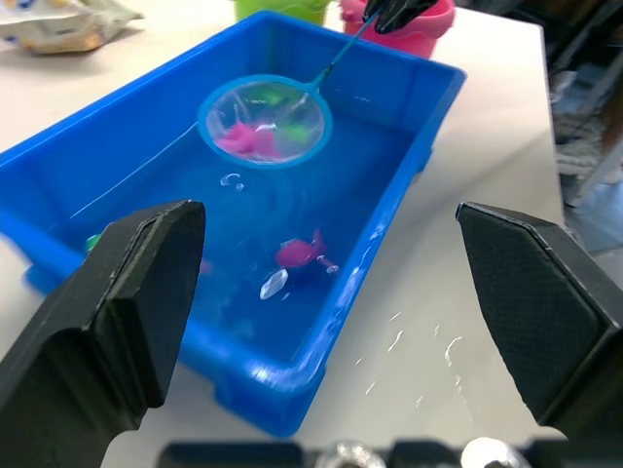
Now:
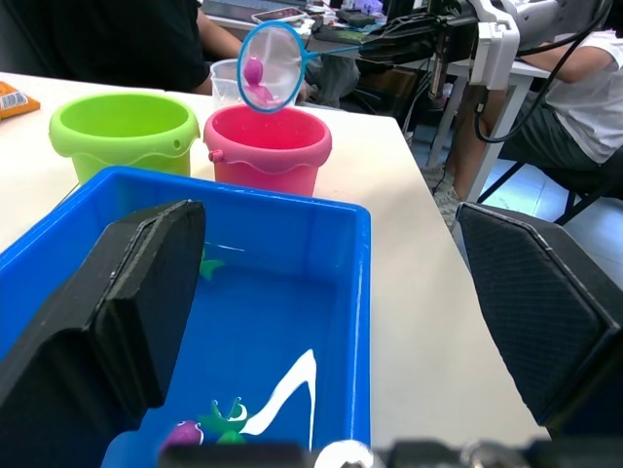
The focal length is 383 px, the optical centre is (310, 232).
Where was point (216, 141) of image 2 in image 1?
[349, 2]
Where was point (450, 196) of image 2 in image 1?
[593, 146]
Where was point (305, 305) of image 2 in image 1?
[391, 152]
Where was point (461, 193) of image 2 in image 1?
[607, 145]
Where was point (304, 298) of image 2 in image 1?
[392, 147]
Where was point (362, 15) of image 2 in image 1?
out of view
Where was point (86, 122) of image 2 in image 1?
out of view
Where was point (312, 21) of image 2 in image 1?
out of view
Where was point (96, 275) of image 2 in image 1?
on the gripper
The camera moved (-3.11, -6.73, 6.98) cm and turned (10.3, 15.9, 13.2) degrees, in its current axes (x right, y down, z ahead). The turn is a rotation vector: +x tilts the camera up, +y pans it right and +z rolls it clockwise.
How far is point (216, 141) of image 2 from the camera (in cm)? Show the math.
Match in image 1: (349, 2)
Lens distortion: small
With the camera's turn undone = (349, 2) rotated by (-10.3, -15.9, -13.2) degrees = (200, 92)
Shift in y = 92 − 141 = -49 px
Pixels from centre = 92 − 232 = -140 px
Depth = (focal length × move down − pixels from centre × move ahead) ÷ shift = (383 × (-6.73) − (-140) × 6.98) ÷ (-49) = (-2577.59 − (-977.2)) ÷ (-49) = -1600.39 ÷ (-49) = 32.7 cm
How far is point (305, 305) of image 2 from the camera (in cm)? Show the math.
Match in image 1: (391, 152)
Lens distortion: small
With the camera's turn undone = (391, 152) rotated by (-10.3, -15.9, -13.2) degrees = (272, 219)
Shift in y = 219 − 305 = -86 px
Pixels from centre = 219 − 232 = -13 px
Depth = (focal length × move down − pixels from centre × move ahead) ÷ shift = (383 × (-6.73) − (-13) × 6.98) ÷ (-86) = (-2577.59 − (-90.74)) ÷ (-86) = -2486.85 ÷ (-86) = 28.9 cm
